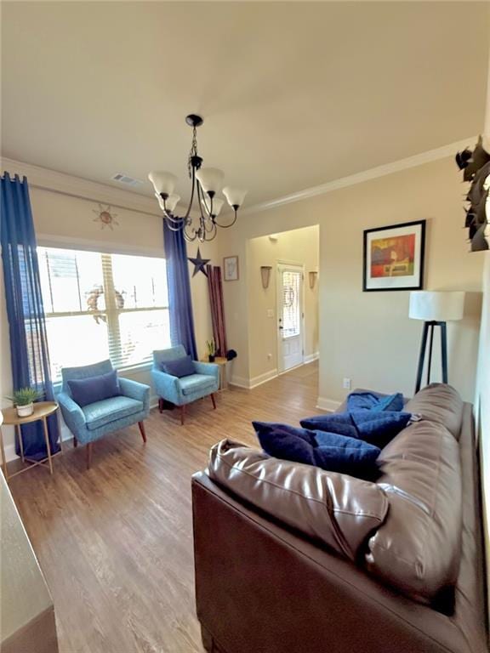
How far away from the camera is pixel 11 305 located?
255 cm

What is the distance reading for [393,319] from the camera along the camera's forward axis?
3.04 metres

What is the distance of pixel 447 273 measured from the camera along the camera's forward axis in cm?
268

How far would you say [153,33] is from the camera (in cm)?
138

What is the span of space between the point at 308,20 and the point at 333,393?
3360 millimetres

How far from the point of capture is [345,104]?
1.94m

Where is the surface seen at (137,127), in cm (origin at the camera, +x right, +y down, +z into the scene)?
(-82, -152, 213)

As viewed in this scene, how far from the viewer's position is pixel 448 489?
0.87 metres

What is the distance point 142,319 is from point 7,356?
1.49 meters

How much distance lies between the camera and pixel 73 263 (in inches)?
122

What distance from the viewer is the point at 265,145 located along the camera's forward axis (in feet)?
8.07

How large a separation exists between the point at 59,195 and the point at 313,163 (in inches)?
105

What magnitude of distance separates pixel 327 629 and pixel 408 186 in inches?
133

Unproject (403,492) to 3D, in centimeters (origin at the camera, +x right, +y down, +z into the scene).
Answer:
(47, 49, 82)

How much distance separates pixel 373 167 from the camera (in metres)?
2.96

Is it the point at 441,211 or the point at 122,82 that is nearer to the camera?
the point at 122,82

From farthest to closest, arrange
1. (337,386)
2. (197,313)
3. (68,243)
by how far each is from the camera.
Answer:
(197,313), (337,386), (68,243)

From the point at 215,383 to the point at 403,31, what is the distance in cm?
337

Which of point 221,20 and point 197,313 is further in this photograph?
point 197,313

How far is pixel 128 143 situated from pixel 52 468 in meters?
2.93

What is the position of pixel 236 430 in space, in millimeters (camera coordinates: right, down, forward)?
(-91, 1178, 3143)

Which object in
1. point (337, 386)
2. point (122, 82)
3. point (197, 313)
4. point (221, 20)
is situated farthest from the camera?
point (197, 313)
